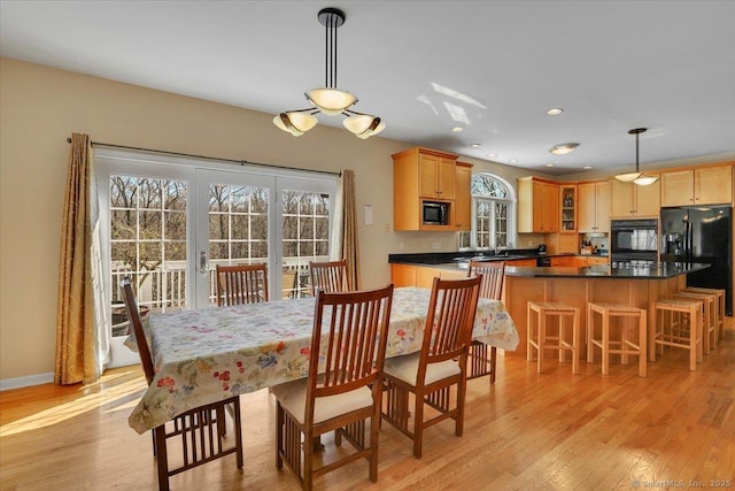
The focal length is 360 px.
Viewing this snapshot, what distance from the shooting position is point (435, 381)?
2088mm

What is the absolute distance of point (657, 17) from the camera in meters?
2.18

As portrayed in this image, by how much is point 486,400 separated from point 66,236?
140 inches

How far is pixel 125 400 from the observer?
107 inches

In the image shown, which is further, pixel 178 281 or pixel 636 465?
pixel 178 281

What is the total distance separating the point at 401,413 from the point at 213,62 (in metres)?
2.88

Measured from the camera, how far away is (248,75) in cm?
302

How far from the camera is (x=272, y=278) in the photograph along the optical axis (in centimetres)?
410

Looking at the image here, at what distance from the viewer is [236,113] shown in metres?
3.79

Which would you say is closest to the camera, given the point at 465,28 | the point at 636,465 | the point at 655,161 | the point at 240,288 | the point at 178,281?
the point at 636,465

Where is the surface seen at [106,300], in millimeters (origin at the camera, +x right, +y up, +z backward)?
(-2361, -498, -3254)

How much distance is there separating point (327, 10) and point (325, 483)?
2610mm

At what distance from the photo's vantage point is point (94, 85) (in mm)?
3107

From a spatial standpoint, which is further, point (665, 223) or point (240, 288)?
point (665, 223)

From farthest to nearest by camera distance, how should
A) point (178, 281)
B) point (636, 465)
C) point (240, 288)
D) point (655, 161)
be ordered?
point (655, 161)
point (178, 281)
point (240, 288)
point (636, 465)

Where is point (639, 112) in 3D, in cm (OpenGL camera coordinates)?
(288, 141, -381)

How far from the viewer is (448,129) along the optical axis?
14.8ft

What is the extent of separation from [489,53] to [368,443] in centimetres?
278

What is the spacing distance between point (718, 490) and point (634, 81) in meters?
2.95

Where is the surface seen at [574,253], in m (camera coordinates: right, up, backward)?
(4.11, -0.16, -7.14)

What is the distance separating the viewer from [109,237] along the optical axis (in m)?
3.23

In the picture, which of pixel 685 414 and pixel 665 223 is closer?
pixel 685 414

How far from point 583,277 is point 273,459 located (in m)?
3.01
